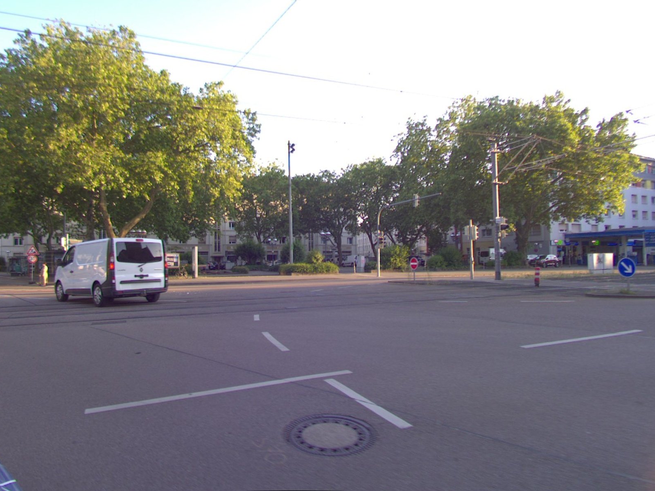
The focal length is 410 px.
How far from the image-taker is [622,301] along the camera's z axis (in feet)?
39.2

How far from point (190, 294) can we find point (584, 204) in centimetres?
4466

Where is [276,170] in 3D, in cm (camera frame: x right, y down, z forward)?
(-816, -1164, 6477)

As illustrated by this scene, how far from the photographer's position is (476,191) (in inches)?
1836

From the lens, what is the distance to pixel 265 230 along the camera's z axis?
213ft

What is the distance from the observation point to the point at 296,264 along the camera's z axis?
41829 millimetres

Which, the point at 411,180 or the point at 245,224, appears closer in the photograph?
the point at 411,180

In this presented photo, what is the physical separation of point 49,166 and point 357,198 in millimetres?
53315

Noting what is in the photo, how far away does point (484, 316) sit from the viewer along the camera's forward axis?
9308 mm

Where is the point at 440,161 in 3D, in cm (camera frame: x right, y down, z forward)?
(1535, -1112, 5693)

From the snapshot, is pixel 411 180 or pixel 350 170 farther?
pixel 350 170

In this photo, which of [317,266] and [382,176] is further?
[382,176]

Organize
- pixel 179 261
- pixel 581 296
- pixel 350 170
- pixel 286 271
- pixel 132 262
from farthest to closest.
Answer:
pixel 350 170
pixel 286 271
pixel 581 296
pixel 179 261
pixel 132 262

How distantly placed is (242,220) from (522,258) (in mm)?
42812

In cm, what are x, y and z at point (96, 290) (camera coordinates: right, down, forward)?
(-662, 125, 1128)

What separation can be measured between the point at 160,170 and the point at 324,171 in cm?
4578

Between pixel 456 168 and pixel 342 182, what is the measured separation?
2345 cm

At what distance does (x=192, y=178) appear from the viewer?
104ft

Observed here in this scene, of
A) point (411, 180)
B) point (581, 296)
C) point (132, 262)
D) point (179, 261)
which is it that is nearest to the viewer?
point (132, 262)

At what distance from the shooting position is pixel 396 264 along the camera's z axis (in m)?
39.9

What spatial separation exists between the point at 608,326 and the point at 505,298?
4.84 m

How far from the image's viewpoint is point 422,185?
60673mm

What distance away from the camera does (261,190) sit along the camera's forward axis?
63.1 metres
